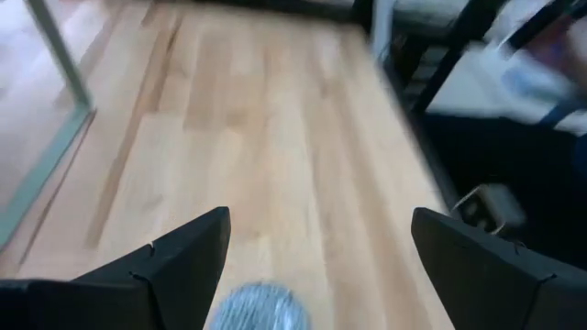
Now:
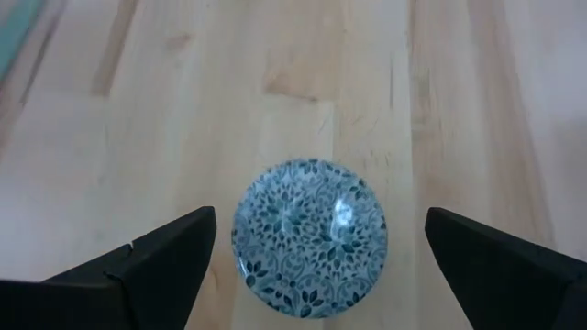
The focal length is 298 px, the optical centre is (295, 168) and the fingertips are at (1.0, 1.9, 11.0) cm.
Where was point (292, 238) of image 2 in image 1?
out of view
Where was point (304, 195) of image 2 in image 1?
[255, 308]
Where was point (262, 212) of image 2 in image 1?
[228, 326]
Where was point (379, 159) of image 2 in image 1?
[304, 274]
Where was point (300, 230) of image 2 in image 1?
out of view
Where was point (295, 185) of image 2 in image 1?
[248, 303]
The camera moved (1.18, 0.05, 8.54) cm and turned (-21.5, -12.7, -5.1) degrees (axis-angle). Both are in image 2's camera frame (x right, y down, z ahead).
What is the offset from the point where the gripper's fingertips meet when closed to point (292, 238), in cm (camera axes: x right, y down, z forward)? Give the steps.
Match in image 1: out of view, so can't triangulate
Depth by eye: about 12.1 cm
Right of the camera = (x - centre x) * depth / focal length = (292 - 295) * 12.1 / 298 = -0.1 cm
Down from the camera = (y - centre y) * depth / focal length = (238 - 168) * 12.1 / 298 = 2.8 cm
From the fingertips = (right, down, depth) - fingertips = (-0.1, 2.8, 12.1) - (1.0, 1.9, 11.0) = (-1.1, 0.9, 1.1) cm
Would the fingertips close on that exact spot? maybe
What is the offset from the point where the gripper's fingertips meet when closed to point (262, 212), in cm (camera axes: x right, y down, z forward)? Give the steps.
Match in image 1: (228, 326)
Lens distortion: small
With the camera's turn undone = (228, 326) rotated by (21.5, 12.7, 5.1) degrees = (292, 196)
Disparity in x = 292 - 262 = 30 px
Pixels from centre = 292 - 295 = -3 px
Depth = (focal length * move right - pixels from centre * move ahead) / disparity = (298 * 1.18 - (-3) * 8.54) / 30 = (351.64 - (-25.62)) / 30 = 377.26 / 30 = 12.6 cm
Right of the camera = (x - centre x) * depth / focal length = (262 - 295) * 12.6 / 298 = -1.4 cm
Down from the camera = (y - centre y) * depth / focal length = (212 - 168) * 12.6 / 298 = 1.9 cm
From the fingertips = (right, down, depth) - fingertips = (-1.4, 1.9, 12.6) - (1.0, 1.9, 11.0) = (-2.4, 0.0, 1.6) cm
Would the fingertips close on that exact spot? no
